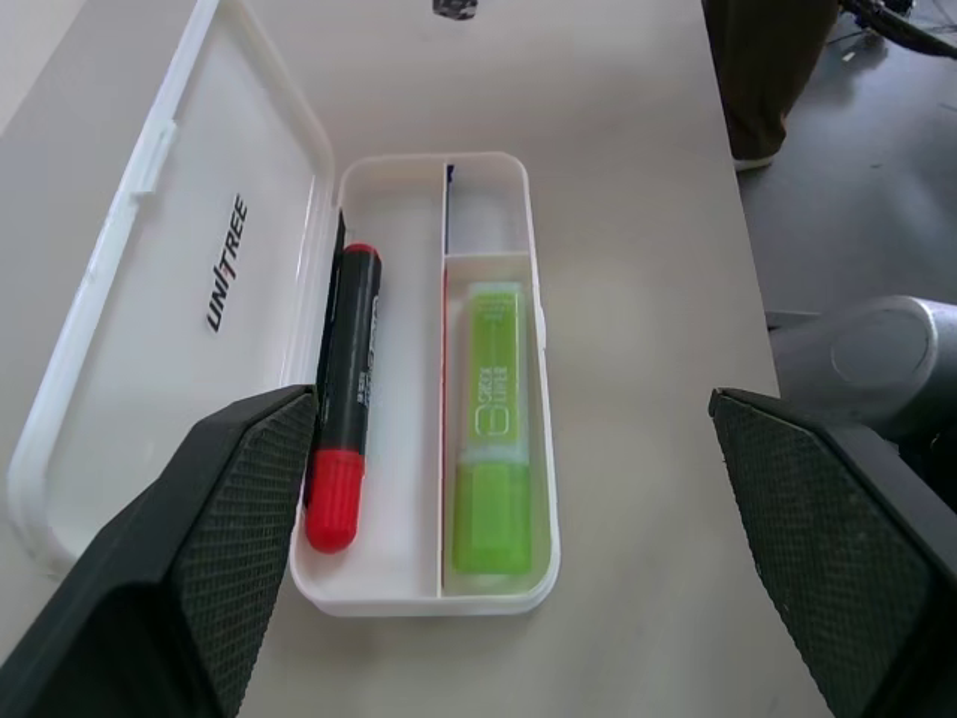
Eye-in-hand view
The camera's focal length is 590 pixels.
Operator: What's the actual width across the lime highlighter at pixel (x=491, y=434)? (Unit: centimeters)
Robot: 2.4 cm
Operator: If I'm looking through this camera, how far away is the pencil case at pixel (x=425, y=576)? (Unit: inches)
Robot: 7.5 in
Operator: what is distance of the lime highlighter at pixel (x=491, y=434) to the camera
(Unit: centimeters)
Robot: 21.0 cm
